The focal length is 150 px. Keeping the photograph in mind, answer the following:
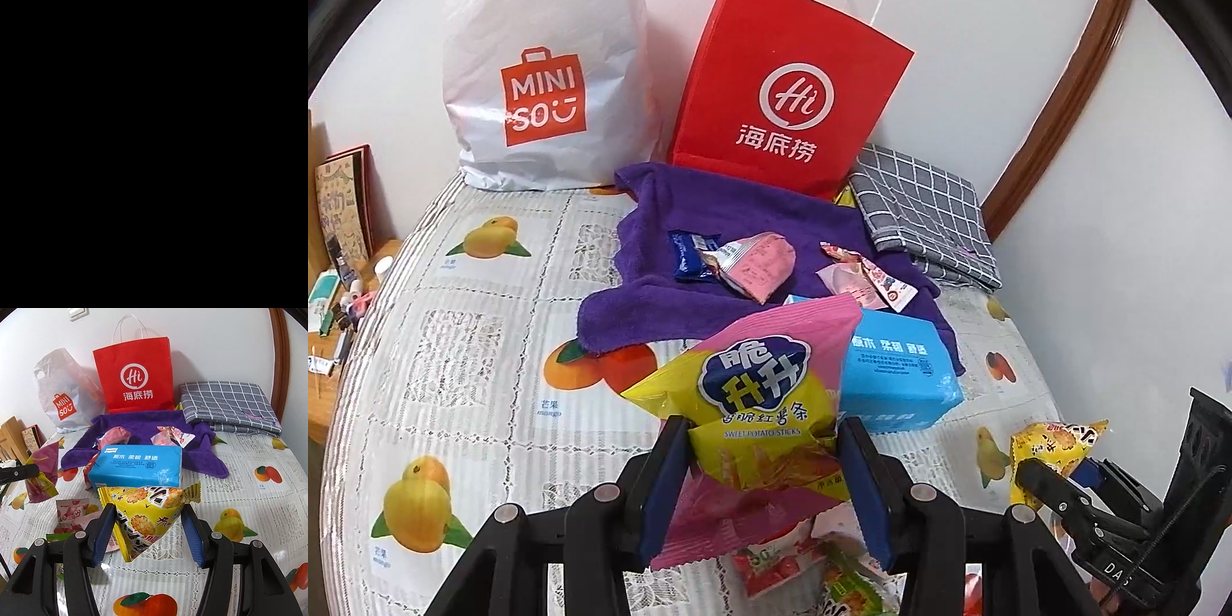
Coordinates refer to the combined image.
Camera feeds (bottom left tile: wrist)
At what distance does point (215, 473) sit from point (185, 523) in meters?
0.20

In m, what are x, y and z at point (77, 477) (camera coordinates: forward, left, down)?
(0.309, 0.179, 0.034)

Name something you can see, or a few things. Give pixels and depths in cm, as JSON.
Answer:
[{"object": "folded grey checked cloth", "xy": [226, 402], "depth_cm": 41.2}, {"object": "blue tissue pack", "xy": [136, 467], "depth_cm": 22.7}, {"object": "red paper bag", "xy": [136, 379], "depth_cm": 38.8}, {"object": "yellow rice cracker bag", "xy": [148, 511], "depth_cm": 8.7}, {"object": "white Miniso bag", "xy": [63, 393], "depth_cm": 37.9}]

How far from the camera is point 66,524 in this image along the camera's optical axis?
19.7 cm

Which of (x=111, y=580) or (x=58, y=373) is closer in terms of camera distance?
(x=111, y=580)

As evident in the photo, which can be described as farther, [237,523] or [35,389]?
[35,389]

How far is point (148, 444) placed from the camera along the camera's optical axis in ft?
1.19

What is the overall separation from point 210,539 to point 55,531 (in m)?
0.25

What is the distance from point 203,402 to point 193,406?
0.05 metres

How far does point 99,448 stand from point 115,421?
177 millimetres

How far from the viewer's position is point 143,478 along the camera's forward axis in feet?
0.70

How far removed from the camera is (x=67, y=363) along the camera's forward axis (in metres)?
0.33

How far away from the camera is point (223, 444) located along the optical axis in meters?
0.34

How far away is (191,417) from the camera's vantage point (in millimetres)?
366

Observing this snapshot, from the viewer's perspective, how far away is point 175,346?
0.40m

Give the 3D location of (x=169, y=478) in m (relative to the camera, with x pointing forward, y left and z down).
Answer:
(0.208, -0.022, 0.023)

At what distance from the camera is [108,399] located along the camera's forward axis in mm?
443

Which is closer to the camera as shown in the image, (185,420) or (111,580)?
(111,580)
